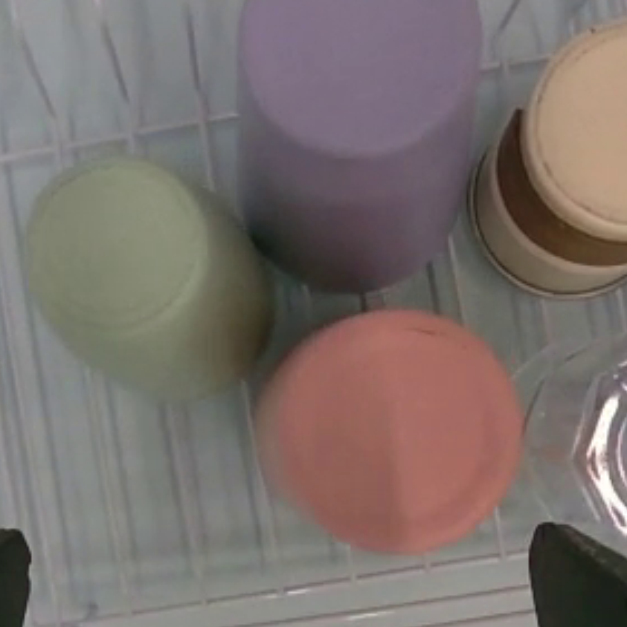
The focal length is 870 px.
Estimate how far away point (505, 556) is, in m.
0.356
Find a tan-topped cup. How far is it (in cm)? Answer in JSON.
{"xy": [623, 150], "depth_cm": 25.1}
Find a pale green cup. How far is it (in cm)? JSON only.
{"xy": [148, 277], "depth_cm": 23.9}
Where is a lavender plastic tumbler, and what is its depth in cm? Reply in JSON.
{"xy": [360, 23], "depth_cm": 21.4}
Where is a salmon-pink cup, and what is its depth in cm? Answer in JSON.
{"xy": [391, 418], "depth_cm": 21.2}
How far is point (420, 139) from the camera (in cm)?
21.6
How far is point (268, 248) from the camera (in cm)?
32.2
